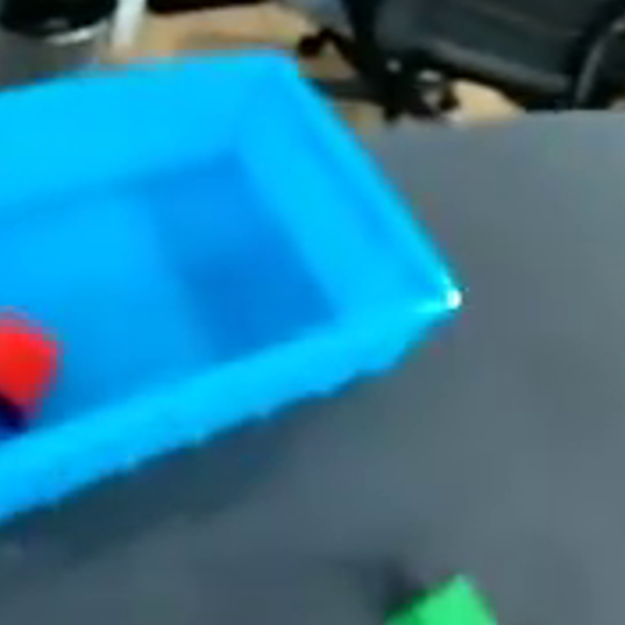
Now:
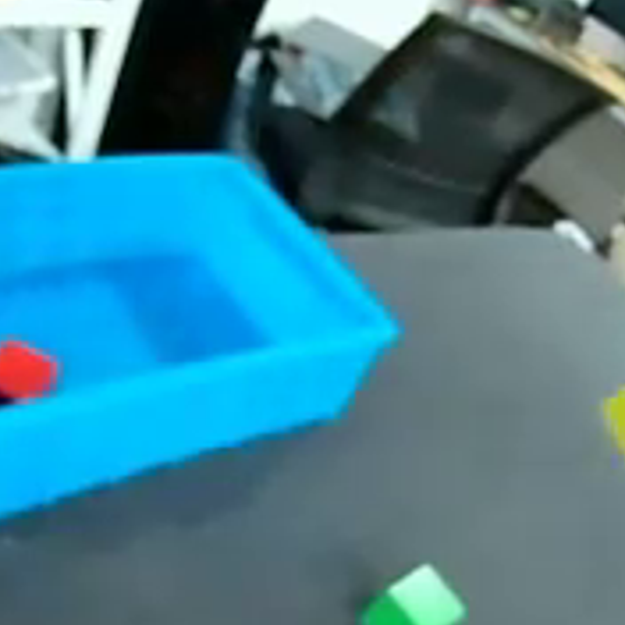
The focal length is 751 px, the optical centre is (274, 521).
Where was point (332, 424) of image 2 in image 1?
[377, 381]
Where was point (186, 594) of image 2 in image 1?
[203, 602]
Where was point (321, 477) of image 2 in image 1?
[362, 448]
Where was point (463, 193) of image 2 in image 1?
[553, 37]
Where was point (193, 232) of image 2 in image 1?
[232, 144]
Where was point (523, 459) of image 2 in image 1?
[590, 414]
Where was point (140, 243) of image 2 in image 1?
[171, 153]
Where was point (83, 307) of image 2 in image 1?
[102, 238]
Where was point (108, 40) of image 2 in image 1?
out of view
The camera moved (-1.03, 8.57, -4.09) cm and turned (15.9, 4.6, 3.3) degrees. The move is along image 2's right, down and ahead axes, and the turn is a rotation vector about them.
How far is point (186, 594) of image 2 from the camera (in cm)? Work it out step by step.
In image 1: (203, 602)
Lens distortion: small
Corrected for the turn = (203, 602) rotated by (-15.9, -4.6, -3.3) degrees = (145, 834)
Disparity in y = 834 - 594 = 240 px
Pixels from centre = 834 - 521 = 313 px
Depth = (focal length * move down - pixels from centre * move ahead) / disparity = (751 * 8.57 - 313 * (-4.09)) / 240 = (6436.07 - (-1280.17)) / 240 = 7716.24 / 240 = 32.2 cm
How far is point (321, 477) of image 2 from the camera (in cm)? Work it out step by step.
In image 1: (362, 448)
Lens distortion: small
Corrected for the turn = (362, 448) rotated by (-15.9, -4.6, -3.3) degrees = (303, 655)
Disparity in y = 655 - 477 = 178 px
Pixels from centre = 655 - 521 = 134 px
Depth = (focal length * move down - pixels from centre * move ahead) / disparity = (751 * 8.57 - 134 * (-4.09)) / 178 = (6436.07 - (-548.06)) / 178 = 6984.13 / 178 = 39.2 cm
